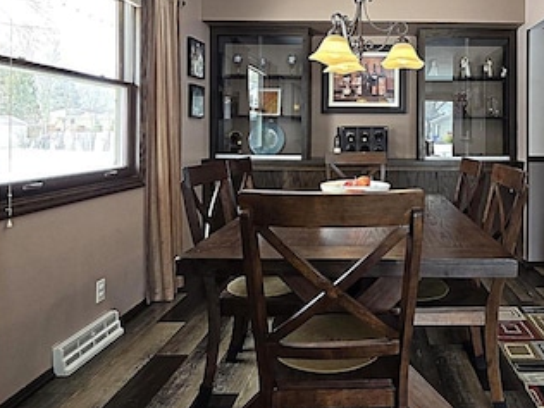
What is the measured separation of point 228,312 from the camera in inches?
89.9

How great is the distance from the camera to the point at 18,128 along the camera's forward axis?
2.63 meters

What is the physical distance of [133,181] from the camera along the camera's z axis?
3625 mm

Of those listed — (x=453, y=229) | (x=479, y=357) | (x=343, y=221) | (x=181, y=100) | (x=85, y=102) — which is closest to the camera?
(x=343, y=221)

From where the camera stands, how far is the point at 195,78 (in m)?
4.61

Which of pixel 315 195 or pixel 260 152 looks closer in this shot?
pixel 315 195

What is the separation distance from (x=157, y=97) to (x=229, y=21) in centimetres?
140

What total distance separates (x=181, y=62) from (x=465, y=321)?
3.09 m

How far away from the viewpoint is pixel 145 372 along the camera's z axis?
9.45ft

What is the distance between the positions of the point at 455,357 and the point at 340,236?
46.3 inches

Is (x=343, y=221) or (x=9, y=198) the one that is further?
(x=9, y=198)

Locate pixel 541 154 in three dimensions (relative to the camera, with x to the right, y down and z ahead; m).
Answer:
(2.38, -0.43, 4.32)

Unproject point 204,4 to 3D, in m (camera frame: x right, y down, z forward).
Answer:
(-0.60, -1.81, 4.77)

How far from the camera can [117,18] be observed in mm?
3539

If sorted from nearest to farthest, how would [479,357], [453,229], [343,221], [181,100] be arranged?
[343,221]
[453,229]
[479,357]
[181,100]

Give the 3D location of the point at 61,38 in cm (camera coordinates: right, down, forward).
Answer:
(-108, -88, 293)

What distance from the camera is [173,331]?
3408mm

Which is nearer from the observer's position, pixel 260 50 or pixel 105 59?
pixel 105 59

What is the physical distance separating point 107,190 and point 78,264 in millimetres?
457

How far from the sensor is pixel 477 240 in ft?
6.51

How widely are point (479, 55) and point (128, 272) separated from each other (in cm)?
343

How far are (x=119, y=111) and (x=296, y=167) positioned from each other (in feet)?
5.27

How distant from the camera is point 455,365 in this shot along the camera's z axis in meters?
2.68
